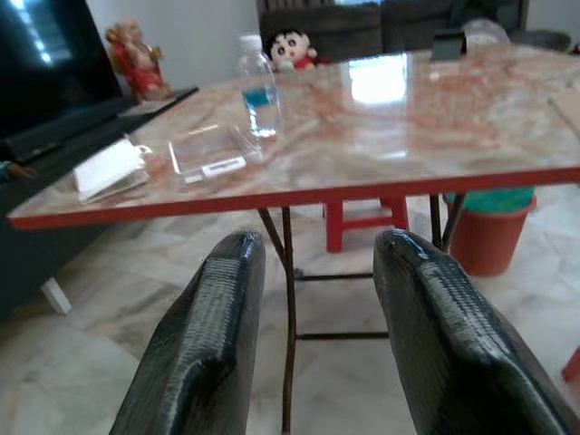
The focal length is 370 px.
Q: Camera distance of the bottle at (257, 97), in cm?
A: The depth is 51.3 cm.
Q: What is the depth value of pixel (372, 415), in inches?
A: Looks like 34.3 in.
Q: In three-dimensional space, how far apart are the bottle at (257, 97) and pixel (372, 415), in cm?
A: About 77.8 cm.
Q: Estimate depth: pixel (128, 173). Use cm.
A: I'd estimate 44.5 cm.
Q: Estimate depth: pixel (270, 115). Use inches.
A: Around 21.0 in.
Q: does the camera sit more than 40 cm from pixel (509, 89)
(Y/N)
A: Y.
